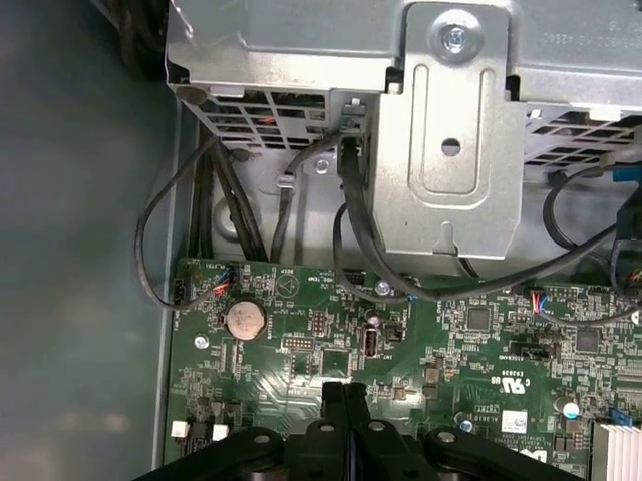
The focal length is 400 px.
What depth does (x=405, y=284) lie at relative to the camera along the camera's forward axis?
0.555 feet

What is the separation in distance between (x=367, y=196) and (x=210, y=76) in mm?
68

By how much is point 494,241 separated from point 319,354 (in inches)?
4.57

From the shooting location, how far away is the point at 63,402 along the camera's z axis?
0.130 m

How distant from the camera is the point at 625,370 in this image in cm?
20.7

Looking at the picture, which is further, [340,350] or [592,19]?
[340,350]

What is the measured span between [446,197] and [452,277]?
3.61 inches

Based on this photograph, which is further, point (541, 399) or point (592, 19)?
point (541, 399)

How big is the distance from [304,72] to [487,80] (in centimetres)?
6.0

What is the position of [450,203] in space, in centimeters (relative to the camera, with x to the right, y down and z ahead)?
(4.3, -1.3, 12.9)

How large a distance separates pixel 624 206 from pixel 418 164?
0.101 m

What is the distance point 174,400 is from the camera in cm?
21.2

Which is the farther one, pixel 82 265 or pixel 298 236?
pixel 298 236

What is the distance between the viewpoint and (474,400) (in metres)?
0.209

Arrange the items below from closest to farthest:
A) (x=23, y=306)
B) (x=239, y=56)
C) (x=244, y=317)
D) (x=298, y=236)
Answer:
(x=23, y=306), (x=239, y=56), (x=244, y=317), (x=298, y=236)

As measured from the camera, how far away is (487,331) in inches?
8.26

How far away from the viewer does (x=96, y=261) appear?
145 mm

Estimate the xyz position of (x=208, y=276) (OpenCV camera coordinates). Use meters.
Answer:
(-0.059, 0.017, 0.213)

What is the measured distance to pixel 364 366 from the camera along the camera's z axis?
0.692 ft

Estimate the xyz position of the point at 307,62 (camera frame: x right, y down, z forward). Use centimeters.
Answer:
(-0.4, -6.1, 13.3)

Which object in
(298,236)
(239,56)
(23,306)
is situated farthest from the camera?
(298,236)

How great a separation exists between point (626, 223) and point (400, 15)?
0.124 meters

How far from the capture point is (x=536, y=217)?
223 millimetres
